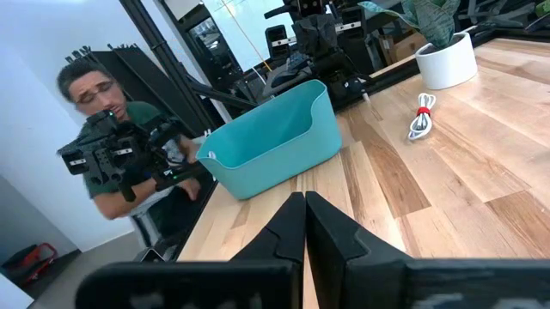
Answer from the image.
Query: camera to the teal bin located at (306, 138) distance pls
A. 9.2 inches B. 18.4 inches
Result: B.
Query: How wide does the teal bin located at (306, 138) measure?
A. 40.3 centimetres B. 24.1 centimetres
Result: B.
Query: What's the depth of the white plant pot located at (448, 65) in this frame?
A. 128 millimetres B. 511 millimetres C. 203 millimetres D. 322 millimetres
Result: B.
